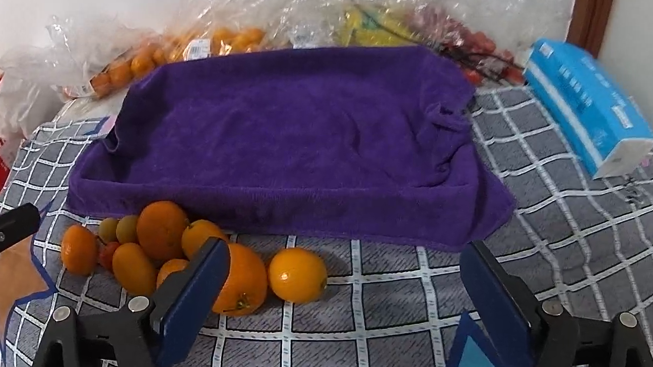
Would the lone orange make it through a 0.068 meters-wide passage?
Yep

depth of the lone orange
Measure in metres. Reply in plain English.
From the viewpoint of this photo, the lone orange is 0.158 meters away.

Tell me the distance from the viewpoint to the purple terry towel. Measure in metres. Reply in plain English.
The scene depth at the purple terry towel is 0.269 meters.

